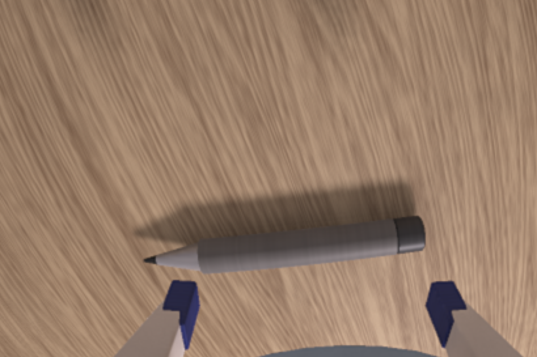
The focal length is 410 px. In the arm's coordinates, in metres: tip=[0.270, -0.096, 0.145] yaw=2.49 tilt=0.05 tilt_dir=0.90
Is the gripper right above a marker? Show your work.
Marker: pixel (299, 246)
Spot straight below the gripper: (308, 204)
Error right in the image: about -0.005 m
Error up in the image: about -0.012 m
Image right, in the arm's axes = (cos(yaw), sin(yaw)) = (cos(2.49), sin(2.49)) = (-0.795, 0.606)
Image up, in the arm's axes = (-sin(yaw), cos(yaw)) = (-0.606, -0.795)
Move = error right * image right + error up * image up = -0.005 * (-0.795, 0.606) + (-0.012) * (-0.606, -0.795) = (0.011, 0.007) m
Target = tip + move = (0.270, -0.096) + (0.011, 0.007) = (0.281, -0.089) m
Distance to move = sqrt(0.011^2 + 0.007^2) = 0.013 m
Lined up (within 0.02 m)? 0.013 < 0.02, so yes
